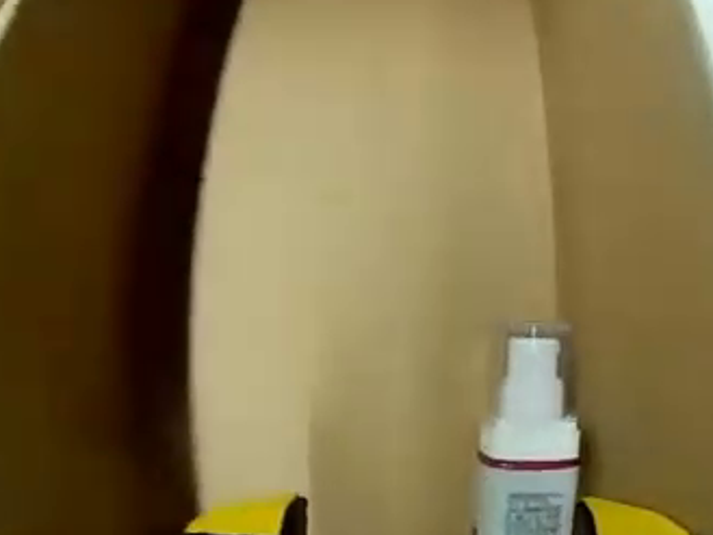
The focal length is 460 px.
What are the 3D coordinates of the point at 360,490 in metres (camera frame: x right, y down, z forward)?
(-0.001, 0.071, 0.135)

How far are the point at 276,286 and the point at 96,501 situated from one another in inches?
3.55

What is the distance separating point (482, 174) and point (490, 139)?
0.047 ft

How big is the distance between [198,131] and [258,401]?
0.322ft

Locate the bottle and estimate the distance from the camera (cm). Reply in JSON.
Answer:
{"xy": [516, 529], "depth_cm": 10.4}

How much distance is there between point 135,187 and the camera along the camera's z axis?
0.14 meters

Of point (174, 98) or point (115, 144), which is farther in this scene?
point (174, 98)

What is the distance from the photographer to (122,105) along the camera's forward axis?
12.8 centimetres

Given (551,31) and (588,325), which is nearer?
(588,325)

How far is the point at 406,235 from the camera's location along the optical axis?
148mm

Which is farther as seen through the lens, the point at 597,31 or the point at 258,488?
the point at 258,488

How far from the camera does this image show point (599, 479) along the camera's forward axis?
104 millimetres

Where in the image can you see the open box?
(31, 224)

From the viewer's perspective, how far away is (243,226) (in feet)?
0.50

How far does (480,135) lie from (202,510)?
164 millimetres

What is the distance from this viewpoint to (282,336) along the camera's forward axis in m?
0.14

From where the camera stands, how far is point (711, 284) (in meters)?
0.07

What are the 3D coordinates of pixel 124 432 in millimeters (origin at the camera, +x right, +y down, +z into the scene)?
(-77, 50, 127)

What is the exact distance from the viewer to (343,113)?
156 millimetres
